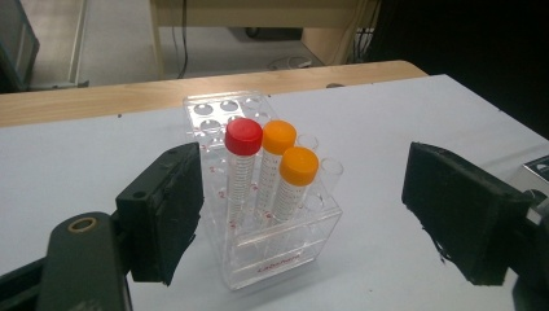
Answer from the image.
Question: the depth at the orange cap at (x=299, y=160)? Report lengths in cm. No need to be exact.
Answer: 15 cm

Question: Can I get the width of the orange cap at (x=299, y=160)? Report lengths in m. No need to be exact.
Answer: 0.02 m

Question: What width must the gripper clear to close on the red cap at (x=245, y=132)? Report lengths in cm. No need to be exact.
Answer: 2 cm

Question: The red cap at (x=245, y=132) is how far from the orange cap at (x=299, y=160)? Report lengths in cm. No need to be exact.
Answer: 3 cm

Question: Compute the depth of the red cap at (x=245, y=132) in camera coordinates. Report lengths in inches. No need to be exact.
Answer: 6 in

